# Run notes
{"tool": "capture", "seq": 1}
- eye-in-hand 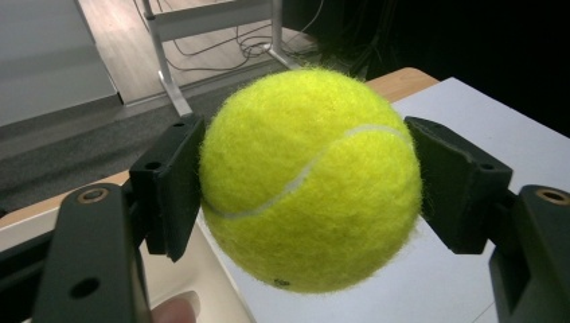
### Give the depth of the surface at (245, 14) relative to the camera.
Maybe 5.8 ft.

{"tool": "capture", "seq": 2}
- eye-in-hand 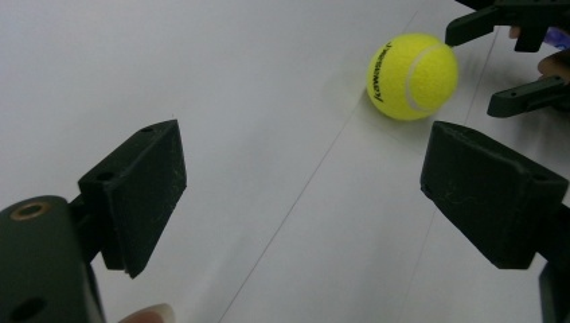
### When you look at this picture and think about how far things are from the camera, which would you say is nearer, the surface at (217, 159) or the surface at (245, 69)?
That's the surface at (217, 159).

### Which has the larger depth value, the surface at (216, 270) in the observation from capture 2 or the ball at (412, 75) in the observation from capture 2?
The ball at (412, 75) in the observation from capture 2.

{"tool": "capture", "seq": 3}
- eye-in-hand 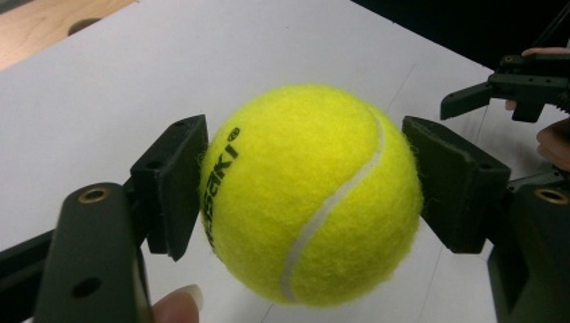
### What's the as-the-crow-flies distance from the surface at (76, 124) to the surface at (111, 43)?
0.3 ft

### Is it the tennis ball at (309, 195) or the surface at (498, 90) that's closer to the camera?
I'd say the tennis ball at (309, 195).

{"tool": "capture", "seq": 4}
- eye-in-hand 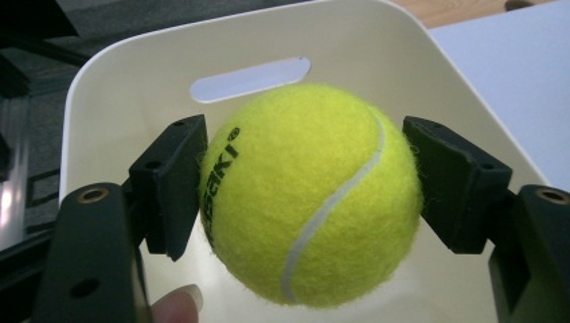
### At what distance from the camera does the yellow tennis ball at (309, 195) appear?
Close to 0.2 ft.

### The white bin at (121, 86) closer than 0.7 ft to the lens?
Yes.

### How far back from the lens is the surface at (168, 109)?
Approximately 0.6 ft.

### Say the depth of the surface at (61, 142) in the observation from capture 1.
It's roughly 4.7 ft from the lens.

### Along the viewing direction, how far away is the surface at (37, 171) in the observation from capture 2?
Depth: 0.6 ft.

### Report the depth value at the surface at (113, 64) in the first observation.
Maybe 6.5 ft.

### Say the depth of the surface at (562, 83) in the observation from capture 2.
0.6 ft, roughly.

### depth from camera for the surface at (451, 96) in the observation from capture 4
0.5 ft from the camera.

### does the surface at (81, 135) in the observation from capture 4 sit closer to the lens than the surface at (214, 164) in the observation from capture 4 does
No.

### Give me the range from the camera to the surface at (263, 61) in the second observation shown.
Its depth is about 0.9 ft.

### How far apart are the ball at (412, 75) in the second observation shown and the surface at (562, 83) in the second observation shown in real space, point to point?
Best guess: 0.3 ft.

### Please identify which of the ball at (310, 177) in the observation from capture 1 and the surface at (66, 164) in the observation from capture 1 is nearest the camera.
The ball at (310, 177) in the observation from capture 1 sits closer.

